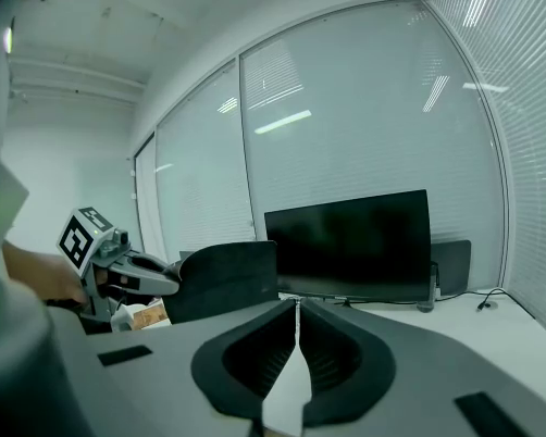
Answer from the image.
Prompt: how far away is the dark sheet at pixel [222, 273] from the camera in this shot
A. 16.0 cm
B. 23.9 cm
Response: B

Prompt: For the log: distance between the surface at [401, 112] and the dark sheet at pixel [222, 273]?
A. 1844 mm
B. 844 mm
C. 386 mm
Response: B

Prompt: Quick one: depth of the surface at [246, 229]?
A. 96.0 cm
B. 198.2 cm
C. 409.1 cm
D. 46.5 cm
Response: A

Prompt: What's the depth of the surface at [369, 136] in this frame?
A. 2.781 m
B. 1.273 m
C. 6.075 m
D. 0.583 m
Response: D

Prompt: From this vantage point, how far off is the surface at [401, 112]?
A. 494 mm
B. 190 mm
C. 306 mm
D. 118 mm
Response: A

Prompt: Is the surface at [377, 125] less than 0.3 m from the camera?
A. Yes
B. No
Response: B

